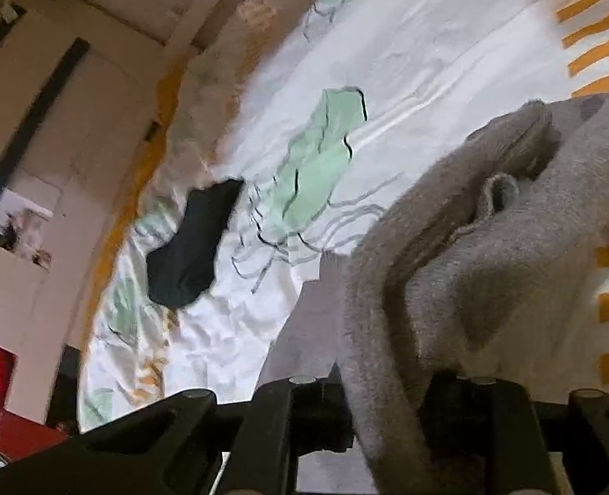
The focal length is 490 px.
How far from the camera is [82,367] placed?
3.379 feet

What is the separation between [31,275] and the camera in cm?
112.8

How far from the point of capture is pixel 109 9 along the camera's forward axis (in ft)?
4.562

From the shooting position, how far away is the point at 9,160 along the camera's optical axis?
1.173 m

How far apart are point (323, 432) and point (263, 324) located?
1.422 ft

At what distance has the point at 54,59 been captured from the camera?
4.235 ft

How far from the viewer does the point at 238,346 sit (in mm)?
557

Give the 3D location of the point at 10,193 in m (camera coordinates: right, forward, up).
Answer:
(-0.827, 1.169, 0.144)

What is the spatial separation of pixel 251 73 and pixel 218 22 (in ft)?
1.328

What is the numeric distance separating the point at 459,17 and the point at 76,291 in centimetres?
112.0

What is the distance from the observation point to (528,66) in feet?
1.026

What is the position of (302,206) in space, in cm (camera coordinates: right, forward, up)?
(-0.2, 55.1, 4.6)

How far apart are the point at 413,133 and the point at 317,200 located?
0.490 ft

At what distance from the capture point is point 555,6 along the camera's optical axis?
0.999 feet

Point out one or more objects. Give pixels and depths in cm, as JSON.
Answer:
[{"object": "black garment", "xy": [190, 244], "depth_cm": 78.9}]

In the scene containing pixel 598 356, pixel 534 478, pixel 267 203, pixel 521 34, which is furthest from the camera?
pixel 267 203

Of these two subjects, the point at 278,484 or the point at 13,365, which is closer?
the point at 278,484

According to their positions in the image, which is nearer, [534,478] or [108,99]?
[534,478]
